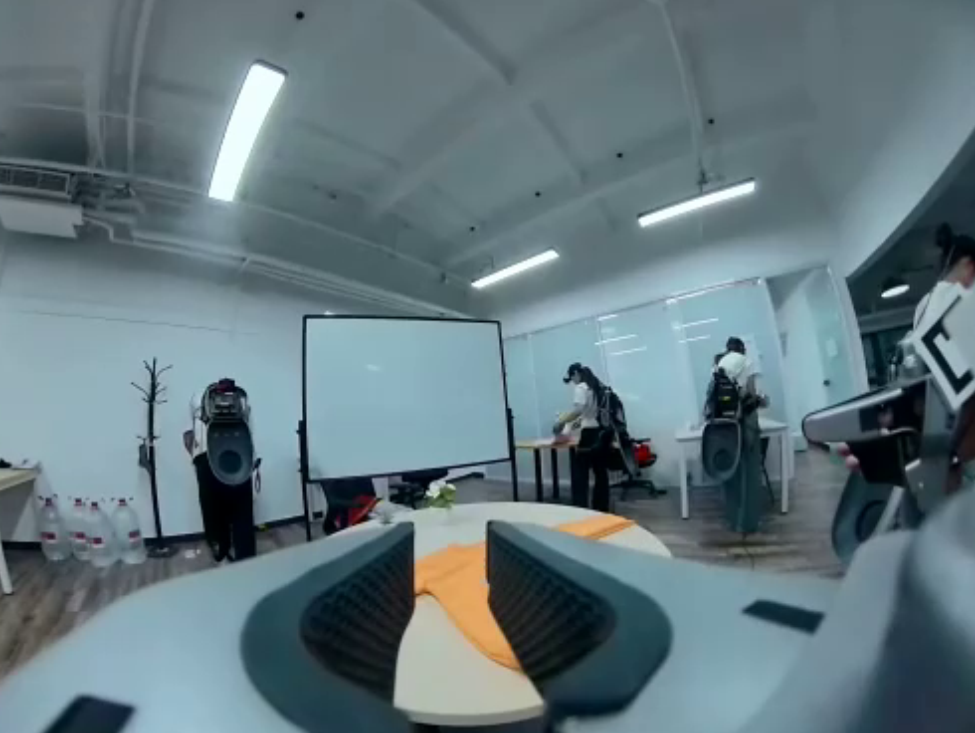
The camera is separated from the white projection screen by 1.7 metres.
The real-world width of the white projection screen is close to 1.2 metres.
